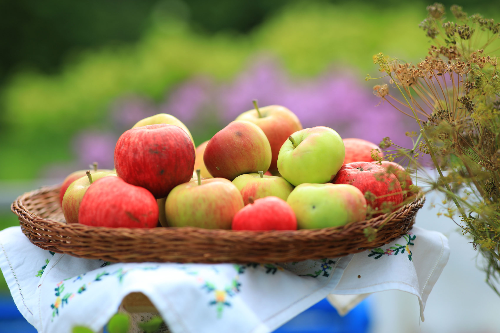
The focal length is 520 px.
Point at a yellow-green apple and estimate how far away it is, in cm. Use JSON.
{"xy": [326, 204], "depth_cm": 45.8}
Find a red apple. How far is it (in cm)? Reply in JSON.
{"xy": [154, 158], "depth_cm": 49.0}
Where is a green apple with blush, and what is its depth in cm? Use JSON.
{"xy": [203, 204], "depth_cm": 46.3}
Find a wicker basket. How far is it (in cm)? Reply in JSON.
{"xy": [197, 239], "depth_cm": 42.5}
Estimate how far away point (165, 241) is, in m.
0.427
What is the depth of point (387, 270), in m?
0.472
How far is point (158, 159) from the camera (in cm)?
49.0
